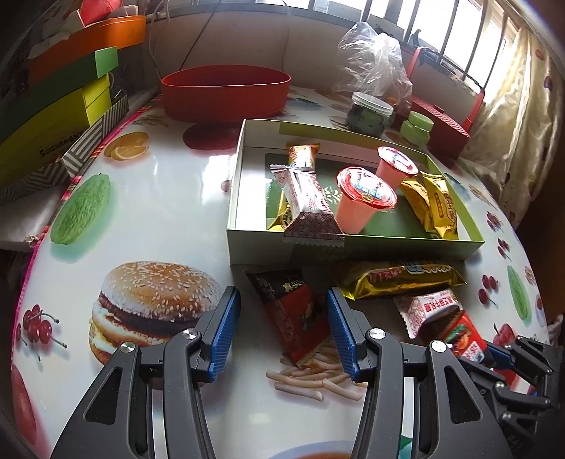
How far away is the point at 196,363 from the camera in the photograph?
0.217ft

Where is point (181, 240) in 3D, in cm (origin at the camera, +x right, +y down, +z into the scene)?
(-7.1, 0.2, 14.4)

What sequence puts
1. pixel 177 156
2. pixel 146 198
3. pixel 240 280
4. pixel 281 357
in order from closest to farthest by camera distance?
pixel 281 357, pixel 240 280, pixel 146 198, pixel 177 156

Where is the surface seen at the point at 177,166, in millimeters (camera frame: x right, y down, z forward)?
(-102, -71, 191)

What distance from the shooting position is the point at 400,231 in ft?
0.597

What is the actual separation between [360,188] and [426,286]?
0.088m

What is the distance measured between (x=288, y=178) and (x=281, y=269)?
0.061 meters

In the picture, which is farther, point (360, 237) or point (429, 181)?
point (429, 181)

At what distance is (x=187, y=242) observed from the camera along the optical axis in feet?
0.473

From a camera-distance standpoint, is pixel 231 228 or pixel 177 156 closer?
pixel 231 228

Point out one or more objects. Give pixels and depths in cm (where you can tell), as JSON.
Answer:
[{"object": "jar", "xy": [371, 113], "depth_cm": 27.4}, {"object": "white-red packet", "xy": [424, 307], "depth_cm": 12.0}, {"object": "red box", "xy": [441, 124], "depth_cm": 32.1}, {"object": "plastic bag", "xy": [374, 57]}, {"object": "dark red packet", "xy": [293, 314], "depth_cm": 11.2}, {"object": "shallow green box", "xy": [353, 244], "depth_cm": 12.7}]

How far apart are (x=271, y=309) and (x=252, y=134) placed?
0.586 feet

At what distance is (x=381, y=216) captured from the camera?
189 millimetres

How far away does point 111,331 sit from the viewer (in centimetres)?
9.6

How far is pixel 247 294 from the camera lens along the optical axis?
0.427 feet

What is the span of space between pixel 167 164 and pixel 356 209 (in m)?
0.183

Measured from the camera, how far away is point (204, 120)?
0.249 metres

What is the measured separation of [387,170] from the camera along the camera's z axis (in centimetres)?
18.7
